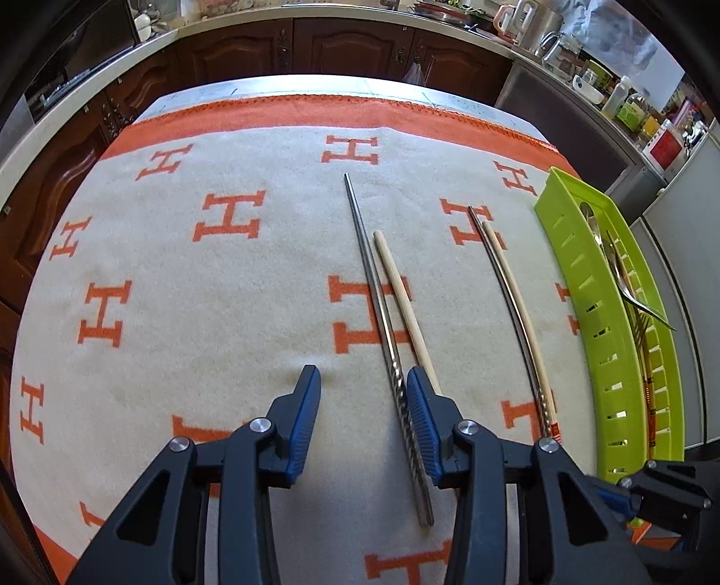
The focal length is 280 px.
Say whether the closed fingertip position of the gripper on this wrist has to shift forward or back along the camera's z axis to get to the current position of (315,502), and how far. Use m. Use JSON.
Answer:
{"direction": "back", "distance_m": 0.030}

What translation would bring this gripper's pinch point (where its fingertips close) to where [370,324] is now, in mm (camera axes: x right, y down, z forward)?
(6, -25, 11)

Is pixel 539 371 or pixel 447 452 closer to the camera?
pixel 447 452

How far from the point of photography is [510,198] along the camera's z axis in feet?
0.70

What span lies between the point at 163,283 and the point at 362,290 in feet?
0.39

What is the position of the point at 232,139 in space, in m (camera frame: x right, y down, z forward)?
(-0.114, -0.150, 0.198)

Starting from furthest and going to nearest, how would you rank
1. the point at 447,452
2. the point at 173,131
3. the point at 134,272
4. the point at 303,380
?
the point at 173,131
the point at 134,272
the point at 303,380
the point at 447,452

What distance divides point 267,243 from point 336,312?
60 millimetres

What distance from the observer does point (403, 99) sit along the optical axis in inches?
11.23

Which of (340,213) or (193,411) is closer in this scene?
(193,411)

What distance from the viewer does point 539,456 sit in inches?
2.40

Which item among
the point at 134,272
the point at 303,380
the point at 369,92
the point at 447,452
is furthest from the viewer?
the point at 369,92

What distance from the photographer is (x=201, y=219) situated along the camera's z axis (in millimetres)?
156

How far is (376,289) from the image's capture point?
149 mm

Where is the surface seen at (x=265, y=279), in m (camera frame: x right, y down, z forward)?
(-0.051, -0.014, 0.144)

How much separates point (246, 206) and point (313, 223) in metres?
0.05

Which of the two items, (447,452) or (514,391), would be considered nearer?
(447,452)

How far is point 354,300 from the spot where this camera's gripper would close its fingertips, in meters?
0.04

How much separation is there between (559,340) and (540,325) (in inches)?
0.81

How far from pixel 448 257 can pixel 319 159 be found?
0.12m

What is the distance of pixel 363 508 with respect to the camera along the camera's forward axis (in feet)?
0.33

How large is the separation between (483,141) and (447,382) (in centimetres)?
28.2

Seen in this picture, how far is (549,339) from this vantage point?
0.508 feet

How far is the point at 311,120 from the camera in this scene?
0.22m

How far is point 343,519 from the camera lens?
0.10 m

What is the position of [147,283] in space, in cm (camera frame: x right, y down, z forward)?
(-12.8, -1.3, 13.2)

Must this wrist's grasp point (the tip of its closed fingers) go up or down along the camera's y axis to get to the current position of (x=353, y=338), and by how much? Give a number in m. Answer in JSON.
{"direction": "up", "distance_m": 0.018}
